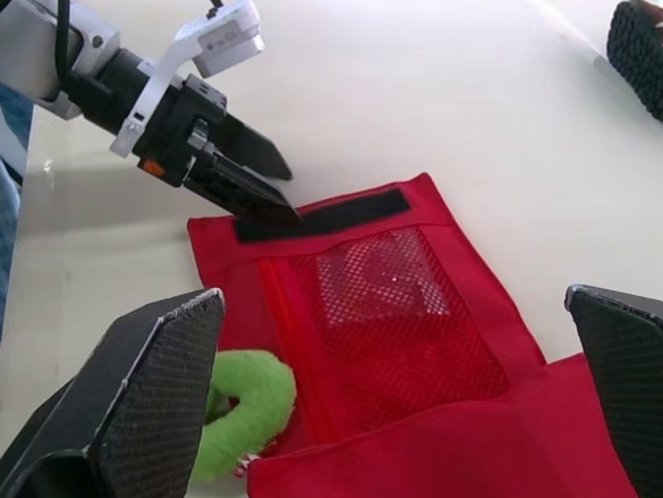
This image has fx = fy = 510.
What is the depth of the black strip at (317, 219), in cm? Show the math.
Real size ≈ 12.2 cm
Endpoints: (237, 236), (407, 202)
Size in pixels = sqrt((407 - 237)^2 + (236 - 202)^2) = 173 px
Distance = focal length * real size / size in pixels = 510 * 12.2 / 173 = 36.0 cm
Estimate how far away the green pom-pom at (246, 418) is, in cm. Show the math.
Real size ≈ 5.8 cm
Endpoints: (237, 465), (260, 352)
Size in pixels = sqrt((260 - 237)^2 + (465 - 352)^2) = 115 px
Distance = focal length * real size / size in pixels = 510 * 5.8 / 115 = 25.7 cm
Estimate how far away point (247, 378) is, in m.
0.258
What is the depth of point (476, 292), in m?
0.315
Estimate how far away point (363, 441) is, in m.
0.240
